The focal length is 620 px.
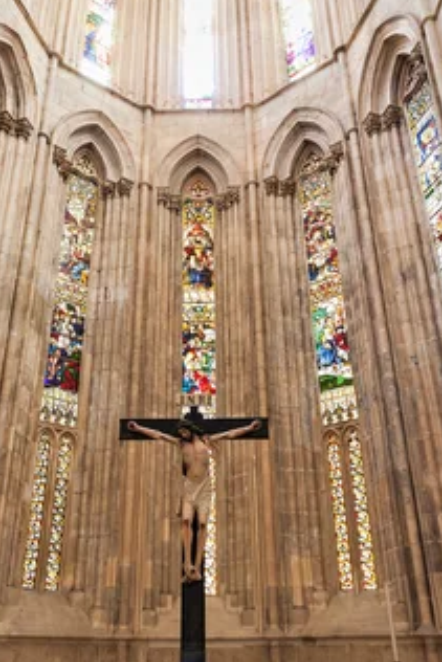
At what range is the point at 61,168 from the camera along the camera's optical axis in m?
12.2

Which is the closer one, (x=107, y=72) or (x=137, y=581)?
(x=137, y=581)

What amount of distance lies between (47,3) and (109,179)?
12.9 ft

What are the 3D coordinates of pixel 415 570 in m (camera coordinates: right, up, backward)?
(2.62, -3.24, -8.32)

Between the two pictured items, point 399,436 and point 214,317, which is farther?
point 214,317

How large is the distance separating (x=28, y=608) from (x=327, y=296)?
23.6ft

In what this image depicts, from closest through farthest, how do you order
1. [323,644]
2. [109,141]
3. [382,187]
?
[323,644] → [382,187] → [109,141]

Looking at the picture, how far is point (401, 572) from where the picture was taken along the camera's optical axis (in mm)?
8554

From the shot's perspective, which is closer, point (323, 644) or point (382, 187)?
point (323, 644)

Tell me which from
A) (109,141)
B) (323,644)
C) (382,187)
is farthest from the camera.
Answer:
(109,141)

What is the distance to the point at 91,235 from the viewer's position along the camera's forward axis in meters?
12.4

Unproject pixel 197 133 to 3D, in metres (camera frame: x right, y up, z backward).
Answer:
(-0.51, 4.20, -13.61)

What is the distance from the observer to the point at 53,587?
9.24m

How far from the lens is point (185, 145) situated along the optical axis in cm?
1351

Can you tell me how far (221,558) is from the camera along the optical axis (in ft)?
32.2

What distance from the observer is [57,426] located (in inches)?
404

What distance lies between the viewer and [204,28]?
626 inches

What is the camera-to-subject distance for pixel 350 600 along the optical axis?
9152mm

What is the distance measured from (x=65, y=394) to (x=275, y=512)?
4.06 meters

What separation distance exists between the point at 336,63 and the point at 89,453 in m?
8.85

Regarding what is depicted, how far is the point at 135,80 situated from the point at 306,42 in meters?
3.93

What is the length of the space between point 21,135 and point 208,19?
7.04 metres

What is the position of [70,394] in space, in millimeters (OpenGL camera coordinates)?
(-2630, -1123, -10674)
